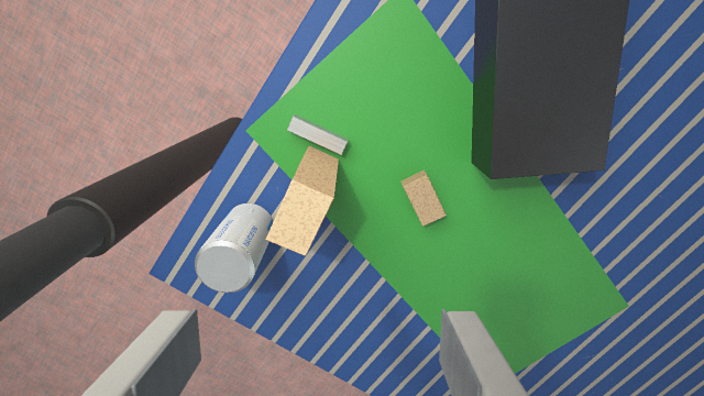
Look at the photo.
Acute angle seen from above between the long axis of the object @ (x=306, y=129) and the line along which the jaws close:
25 degrees
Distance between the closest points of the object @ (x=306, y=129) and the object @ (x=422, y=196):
88 mm
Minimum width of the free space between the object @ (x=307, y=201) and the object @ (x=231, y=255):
43 mm
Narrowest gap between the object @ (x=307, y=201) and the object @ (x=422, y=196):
88 mm
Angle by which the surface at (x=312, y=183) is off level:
89 degrees
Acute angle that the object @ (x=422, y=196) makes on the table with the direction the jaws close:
62 degrees
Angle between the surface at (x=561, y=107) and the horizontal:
0 degrees
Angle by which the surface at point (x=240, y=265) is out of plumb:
90 degrees
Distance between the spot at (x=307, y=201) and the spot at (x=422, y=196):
189 mm
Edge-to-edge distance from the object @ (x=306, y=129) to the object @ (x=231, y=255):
115 mm
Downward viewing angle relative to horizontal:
70 degrees
